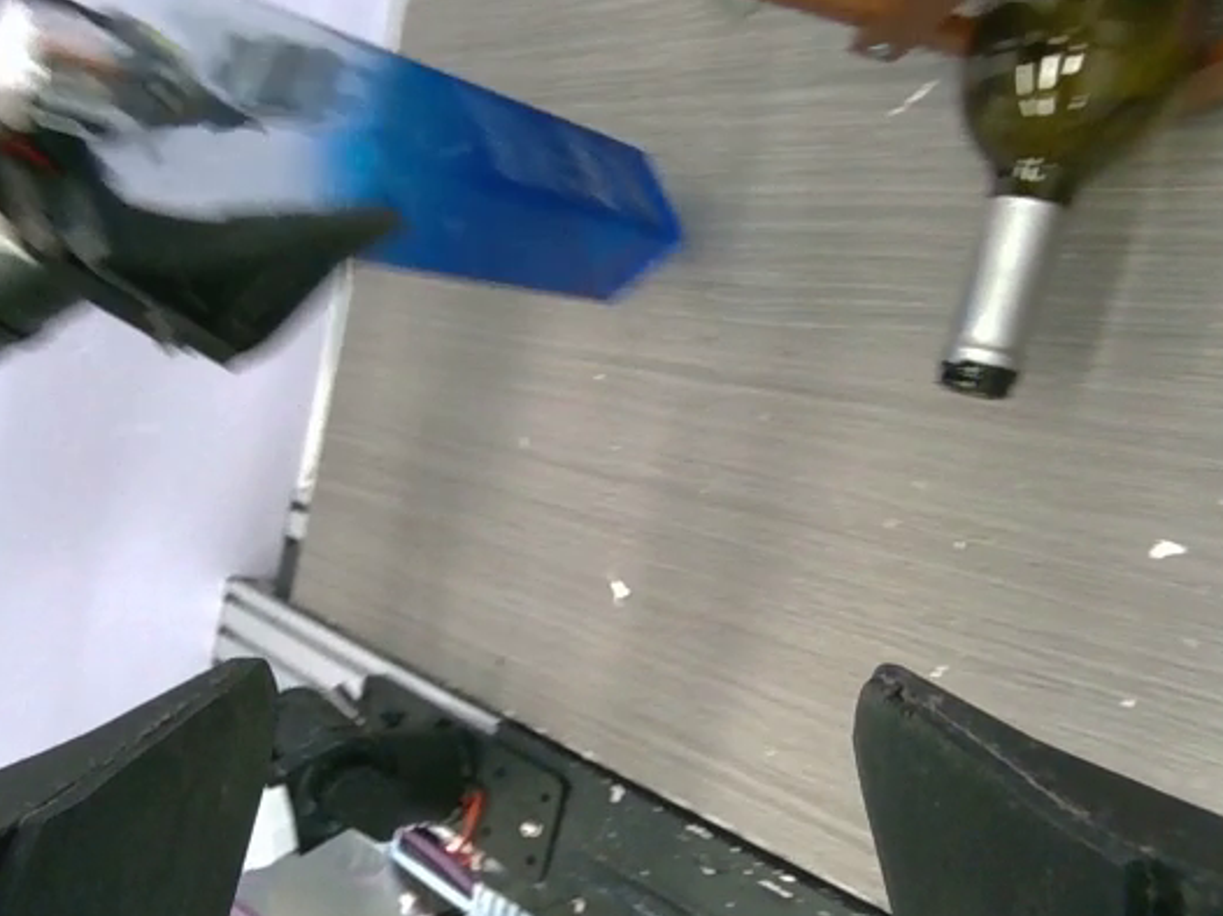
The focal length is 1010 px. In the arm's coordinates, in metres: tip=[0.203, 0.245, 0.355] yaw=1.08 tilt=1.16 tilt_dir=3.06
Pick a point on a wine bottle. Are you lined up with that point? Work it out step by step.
Wine bottle: at (1084, 56)
Where the gripper would land if it went straight down: (1136, 684)
Error right in the image ≈ 0.024 m, after correcting for the viewing angle (in raw pixels, the point is left of the landing spot)
Error up in the image ≈ 0.207 m
Image right, in the arm's axes = (cos(yaw), sin(yaw)) = (cos(1.08), sin(1.08)) = (0.471, 0.882)
Image up, in the arm's axes = (-sin(yaw), cos(yaw)) = (-0.882, 0.471)
Move = error right × image right + error up × image up = 0.024 × (0.471, 0.882) + 0.207 × (-0.882, 0.471) = (-0.171, 0.119) m
Target = tip + move = (0.203, 0.245) + (-0.171, 0.119) = (0.032, 0.364) m
Distance to move = √((-0.171)² + 0.119²) = 0.208 m
Lined up (within 0.02 m)? 0.208 ≥ 0.02, so no
